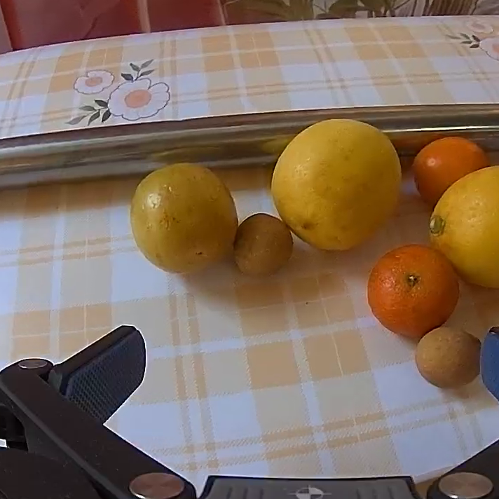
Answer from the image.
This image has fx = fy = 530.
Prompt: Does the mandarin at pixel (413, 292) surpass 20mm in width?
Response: yes

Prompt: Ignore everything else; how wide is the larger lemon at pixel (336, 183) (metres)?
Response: ~0.058m

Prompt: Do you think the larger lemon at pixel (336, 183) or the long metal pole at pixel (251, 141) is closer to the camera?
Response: the larger lemon

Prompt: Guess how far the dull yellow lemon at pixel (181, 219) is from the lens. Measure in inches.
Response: ~8.0in

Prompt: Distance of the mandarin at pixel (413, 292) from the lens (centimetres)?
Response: ~20.1cm

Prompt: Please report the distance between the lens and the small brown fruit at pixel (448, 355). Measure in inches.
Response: ~7.5in

